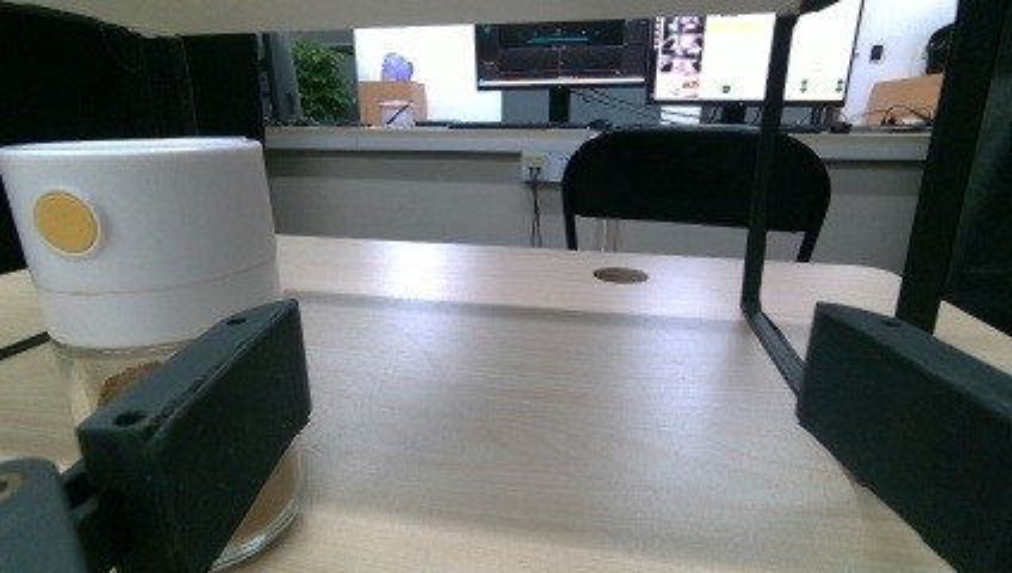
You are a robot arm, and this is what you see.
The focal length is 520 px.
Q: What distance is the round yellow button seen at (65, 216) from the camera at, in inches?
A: It's roughly 4.6 in from the lens.
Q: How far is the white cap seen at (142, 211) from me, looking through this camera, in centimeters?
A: Around 12.1 cm.
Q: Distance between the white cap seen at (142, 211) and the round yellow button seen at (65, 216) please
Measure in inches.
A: Around 0.6 in, point to point.
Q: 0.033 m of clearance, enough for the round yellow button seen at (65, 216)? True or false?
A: true
